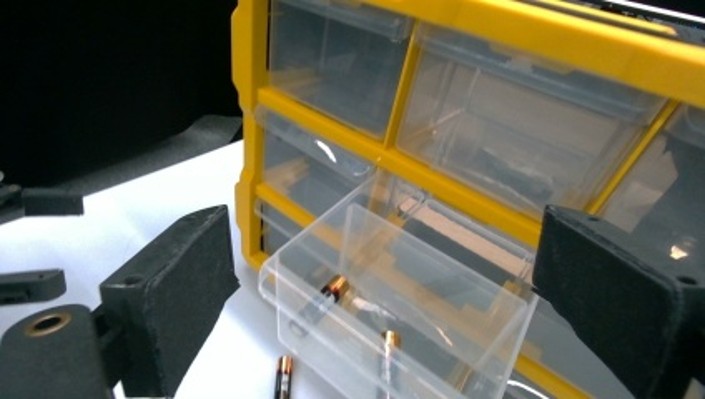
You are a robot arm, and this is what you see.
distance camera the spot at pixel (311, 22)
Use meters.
Around 0.243 m

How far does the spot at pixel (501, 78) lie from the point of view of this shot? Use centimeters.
Around 18.5 cm

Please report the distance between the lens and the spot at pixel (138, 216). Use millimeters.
Around 448 mm

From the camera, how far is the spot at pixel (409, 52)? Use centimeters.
Around 20.3 cm

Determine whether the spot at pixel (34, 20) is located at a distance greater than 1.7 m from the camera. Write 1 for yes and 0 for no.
0

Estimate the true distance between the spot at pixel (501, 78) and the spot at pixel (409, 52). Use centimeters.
Around 5.2 cm

